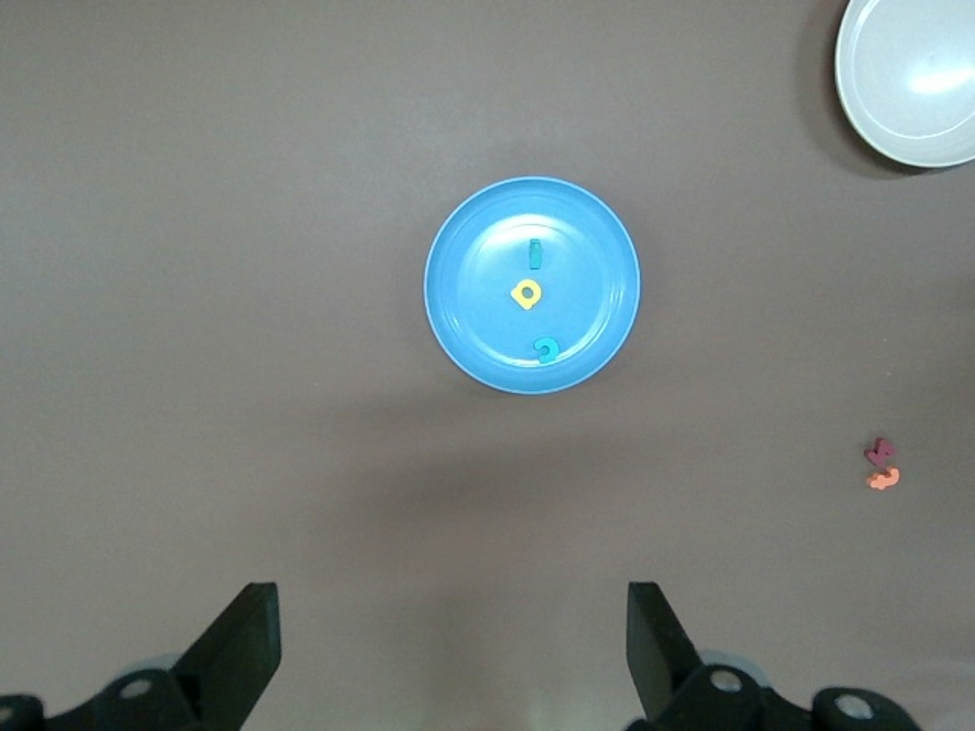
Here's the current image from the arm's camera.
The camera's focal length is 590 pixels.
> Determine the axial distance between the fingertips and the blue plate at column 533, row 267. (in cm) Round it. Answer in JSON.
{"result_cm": 40}
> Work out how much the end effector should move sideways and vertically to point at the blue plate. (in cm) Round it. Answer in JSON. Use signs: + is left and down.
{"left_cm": -5, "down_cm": -13}
